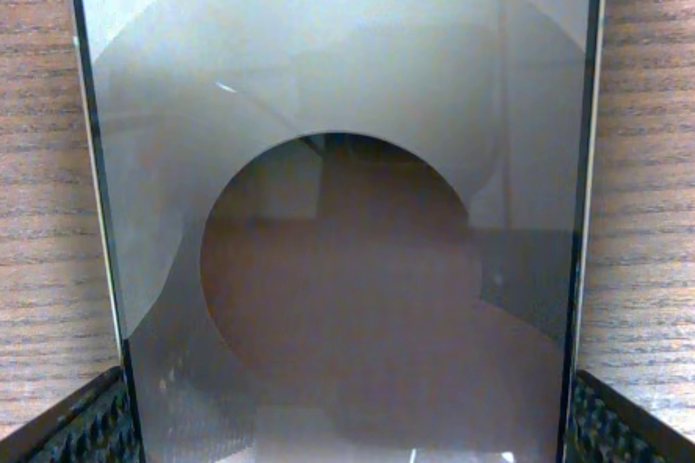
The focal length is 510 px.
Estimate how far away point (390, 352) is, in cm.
8.5
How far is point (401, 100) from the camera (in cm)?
7.5
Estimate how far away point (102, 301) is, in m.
0.09
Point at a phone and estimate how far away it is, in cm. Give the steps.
Position in the image: (342, 83)
Edge pixels: (100, 218), (586, 218)
Size in the image = 586 - 100 = 486 px
Actual size ≈ 7.7 cm
Distance from the camera = focal length × actual size / size in the image = 510 × 7.7 / 486 = 8.1 cm
